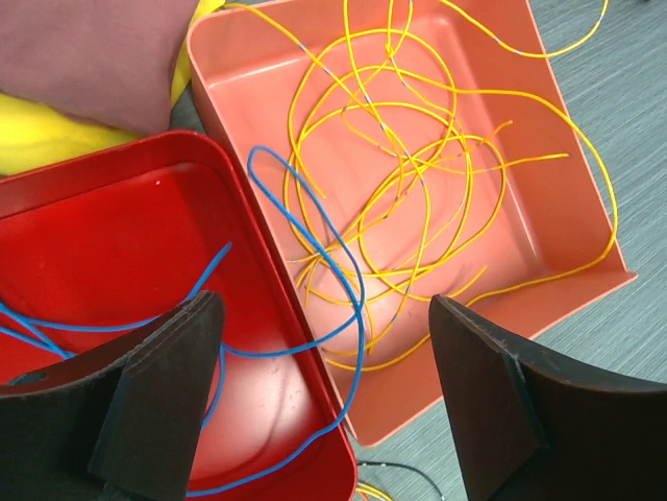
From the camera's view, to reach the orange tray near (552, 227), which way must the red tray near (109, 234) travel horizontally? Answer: Right
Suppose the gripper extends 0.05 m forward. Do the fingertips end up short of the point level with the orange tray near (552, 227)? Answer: Yep
